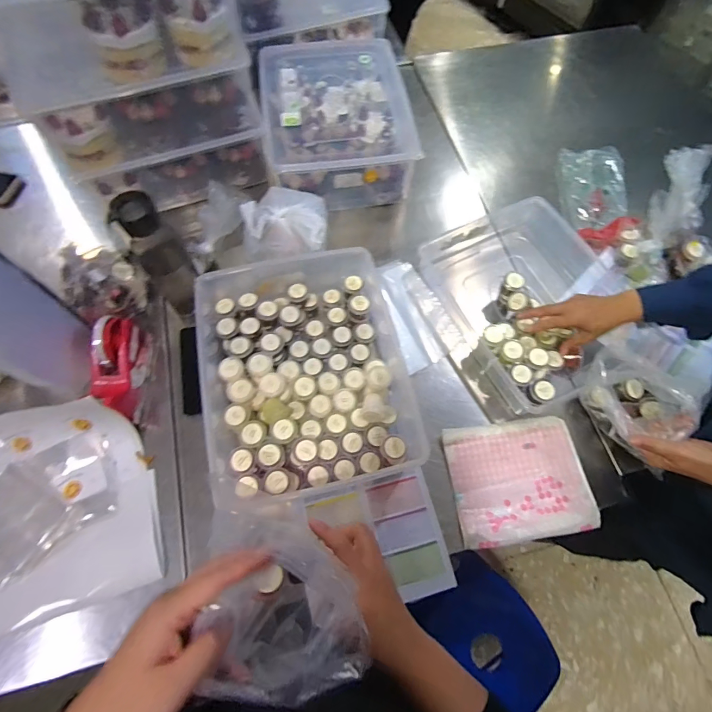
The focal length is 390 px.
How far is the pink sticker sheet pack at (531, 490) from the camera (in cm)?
61.6
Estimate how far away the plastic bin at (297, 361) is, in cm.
63.3
